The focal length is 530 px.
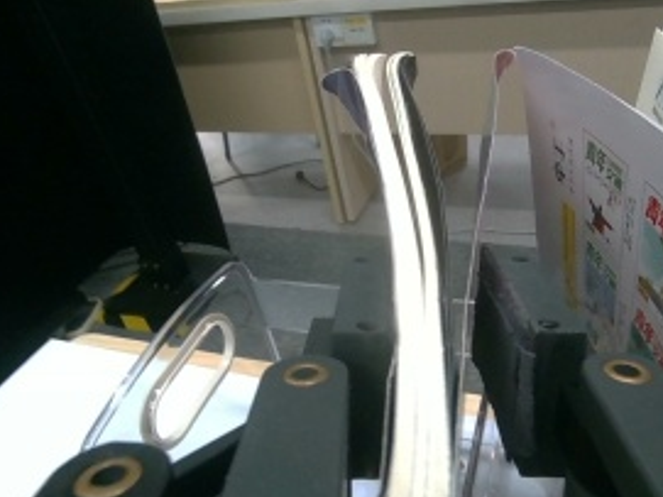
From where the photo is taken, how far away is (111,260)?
1697 millimetres

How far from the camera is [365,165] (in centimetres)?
182.5

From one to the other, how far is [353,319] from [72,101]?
1465 mm

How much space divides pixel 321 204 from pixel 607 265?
1808 millimetres

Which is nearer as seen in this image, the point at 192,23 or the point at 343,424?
the point at 343,424

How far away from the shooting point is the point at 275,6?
145.4 centimetres

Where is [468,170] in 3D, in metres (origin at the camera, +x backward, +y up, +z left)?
(-1.977, 0.296, -0.522)

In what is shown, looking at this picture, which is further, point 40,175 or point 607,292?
point 40,175

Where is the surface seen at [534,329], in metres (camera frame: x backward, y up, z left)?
(-0.072, -0.011, -0.028)

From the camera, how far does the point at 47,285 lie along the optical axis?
4.909ft

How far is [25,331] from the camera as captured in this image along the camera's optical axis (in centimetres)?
145.2

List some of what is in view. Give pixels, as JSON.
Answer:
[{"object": "upright magazine", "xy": [409, 314]}]

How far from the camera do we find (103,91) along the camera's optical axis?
134.1 cm

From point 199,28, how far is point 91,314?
883 mm

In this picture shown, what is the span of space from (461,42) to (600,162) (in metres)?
1.302

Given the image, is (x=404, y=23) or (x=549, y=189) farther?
(x=404, y=23)

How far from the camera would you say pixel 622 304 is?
14.9cm

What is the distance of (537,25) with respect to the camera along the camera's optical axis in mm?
1217
